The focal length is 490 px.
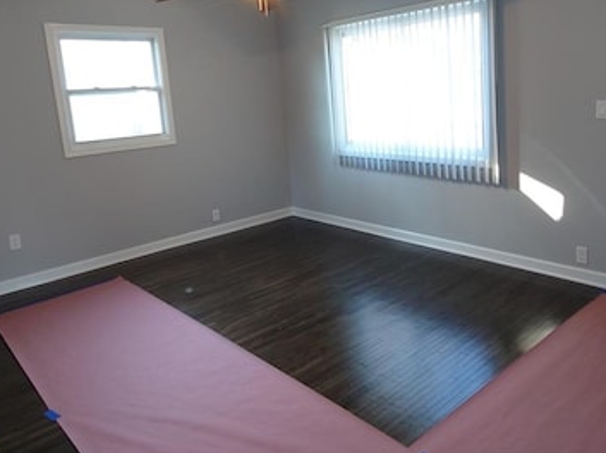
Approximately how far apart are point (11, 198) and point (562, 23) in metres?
4.46

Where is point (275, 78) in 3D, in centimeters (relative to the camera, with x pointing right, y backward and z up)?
(-30, -558, 174)

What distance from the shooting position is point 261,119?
5584 millimetres

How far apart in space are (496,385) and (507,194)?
69.6 inches

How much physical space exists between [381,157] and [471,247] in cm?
122

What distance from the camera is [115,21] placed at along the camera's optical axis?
14.7 ft

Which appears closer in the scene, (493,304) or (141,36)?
(493,304)

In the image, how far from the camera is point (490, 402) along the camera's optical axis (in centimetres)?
233

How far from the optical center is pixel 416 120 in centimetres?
421

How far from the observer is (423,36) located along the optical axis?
12.8ft

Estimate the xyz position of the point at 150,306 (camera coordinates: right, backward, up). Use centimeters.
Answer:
(-108, -386, -55)

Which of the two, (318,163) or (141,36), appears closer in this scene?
(141,36)

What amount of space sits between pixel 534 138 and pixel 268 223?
10.6ft

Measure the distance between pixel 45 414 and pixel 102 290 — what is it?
1592mm

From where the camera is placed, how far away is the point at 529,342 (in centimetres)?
278

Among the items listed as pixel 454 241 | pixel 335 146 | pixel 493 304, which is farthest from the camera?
pixel 335 146

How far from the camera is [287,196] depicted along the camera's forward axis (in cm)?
603

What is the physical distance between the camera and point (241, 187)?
18.3 feet

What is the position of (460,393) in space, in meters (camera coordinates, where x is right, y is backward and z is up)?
(0.78, -2.43, -0.80)

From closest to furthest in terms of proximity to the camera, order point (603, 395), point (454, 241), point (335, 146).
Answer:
point (603, 395), point (454, 241), point (335, 146)

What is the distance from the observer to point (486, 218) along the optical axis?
12.9 feet

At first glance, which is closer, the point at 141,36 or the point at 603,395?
the point at 603,395

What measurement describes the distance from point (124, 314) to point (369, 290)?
1757mm
